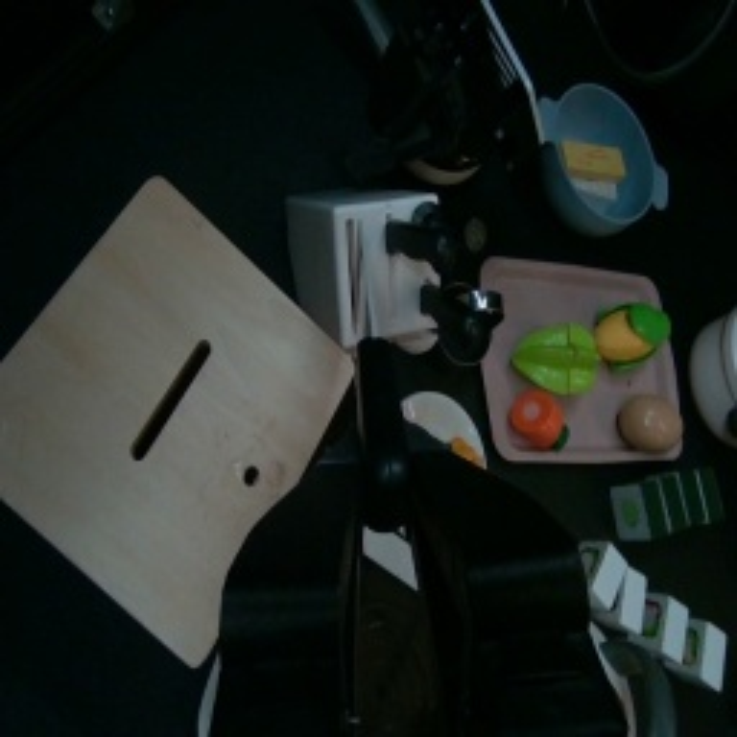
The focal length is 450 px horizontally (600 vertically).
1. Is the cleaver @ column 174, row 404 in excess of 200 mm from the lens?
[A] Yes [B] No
A
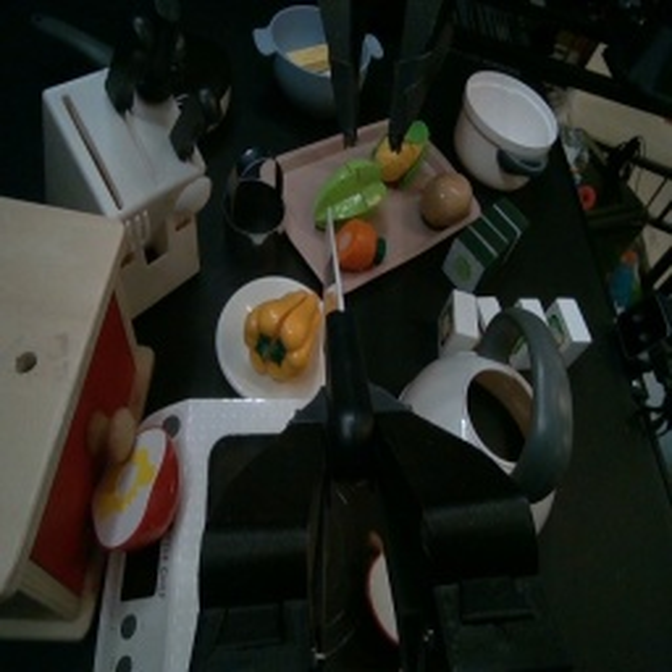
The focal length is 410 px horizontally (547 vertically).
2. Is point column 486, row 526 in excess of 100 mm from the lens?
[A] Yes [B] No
B
